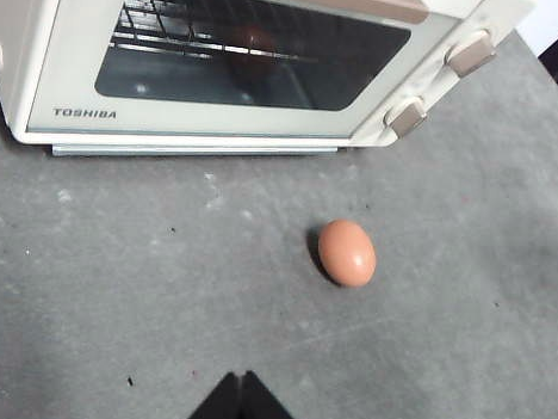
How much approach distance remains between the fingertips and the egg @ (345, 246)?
12.4 in
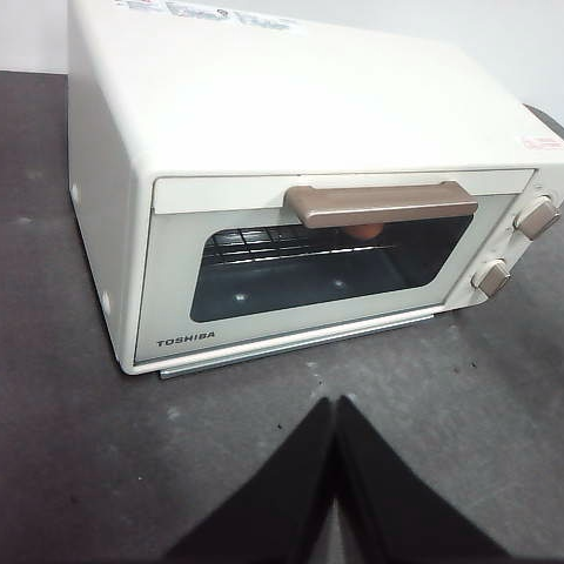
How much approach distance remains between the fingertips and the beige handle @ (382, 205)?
8.5 in
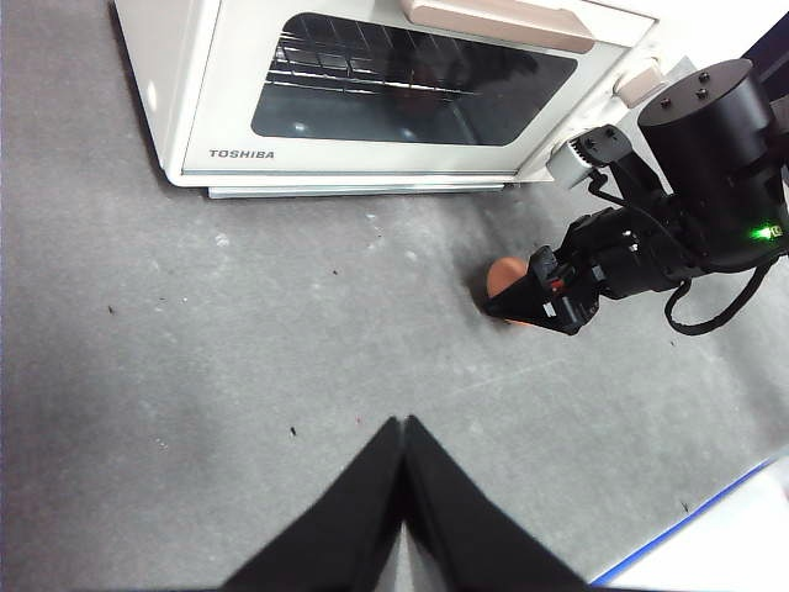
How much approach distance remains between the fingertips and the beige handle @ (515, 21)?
8.7 in
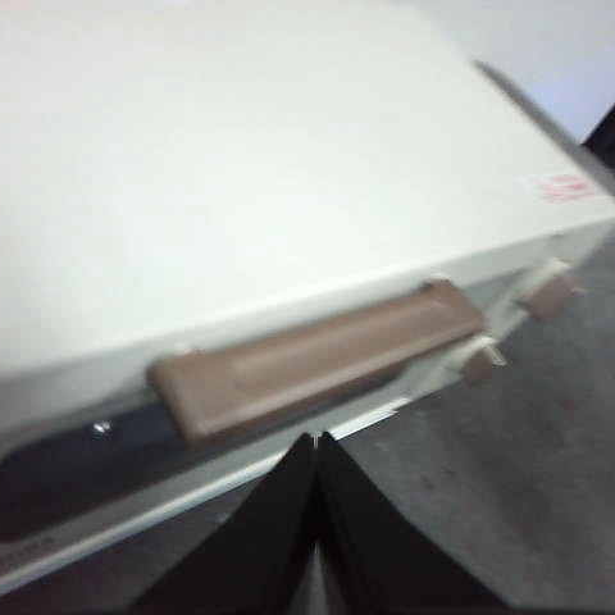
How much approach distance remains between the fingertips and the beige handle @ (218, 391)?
1.8 in
